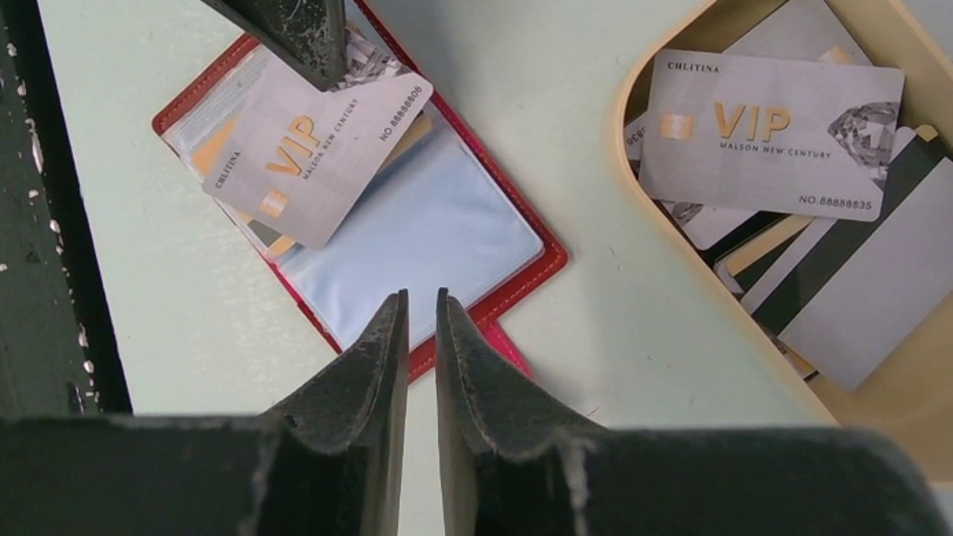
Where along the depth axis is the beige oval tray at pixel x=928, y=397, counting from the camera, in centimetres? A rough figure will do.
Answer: 23 cm
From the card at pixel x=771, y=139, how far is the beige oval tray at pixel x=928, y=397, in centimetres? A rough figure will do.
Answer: 13 cm
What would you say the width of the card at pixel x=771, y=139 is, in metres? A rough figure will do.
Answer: 0.05 m
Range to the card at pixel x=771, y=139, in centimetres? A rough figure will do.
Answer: 21 cm
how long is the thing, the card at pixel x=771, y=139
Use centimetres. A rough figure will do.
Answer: 8 cm
